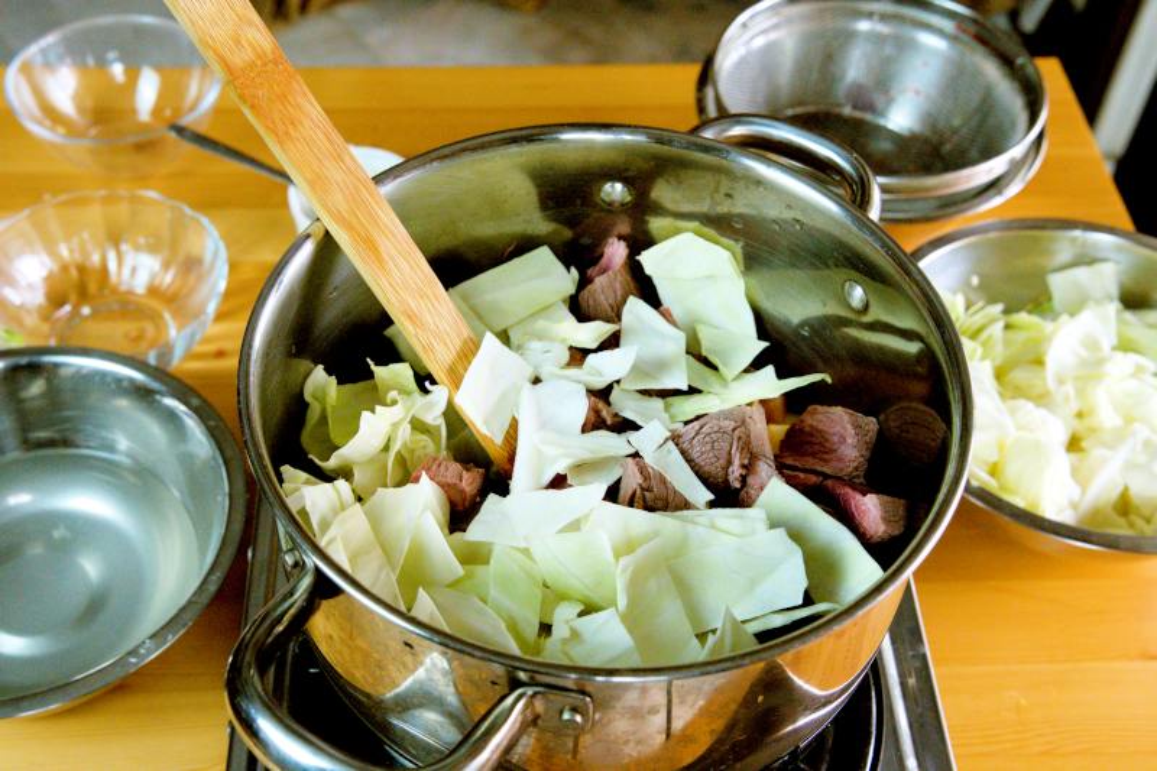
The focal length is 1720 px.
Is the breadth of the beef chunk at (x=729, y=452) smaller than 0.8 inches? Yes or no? No.
